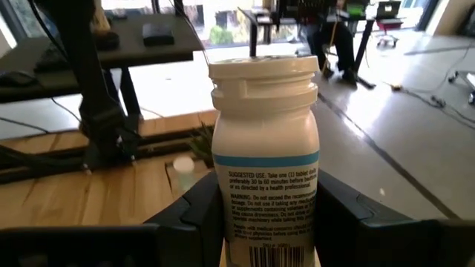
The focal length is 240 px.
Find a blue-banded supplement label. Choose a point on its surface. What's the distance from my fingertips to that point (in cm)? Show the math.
Where the fingertips would meet: pixel (265, 175), depth ≈ 10.9 cm
Blue-banded supplement label: pixel (268, 185), depth ≈ 7.6 cm
Ahead = object depth - fingertip depth = 7.6 - 10.9 = -3.3 cm
Right of the fingertips ≈ -0.2 cm
Down from the fingertips ≈ -0.3 cm
Distance = √(ahead² + right² + down²) = √((-3.3)² + (-0.2)² + (-0.3)²) = 3.3 cm
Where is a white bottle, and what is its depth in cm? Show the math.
Pixel: (266, 144)
Opposite edges: (215, 163), (318, 161)
Size in the image = √((318 - 215)² + (163 - 161)²) = 103 px
Real size ≈ 3.3 cm
Depth = focal length × real size / size in the image = 240 × 3.3 / 103 = 7.7 cm
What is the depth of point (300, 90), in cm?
7.3
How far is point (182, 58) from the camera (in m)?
0.876
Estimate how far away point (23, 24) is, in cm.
272.0
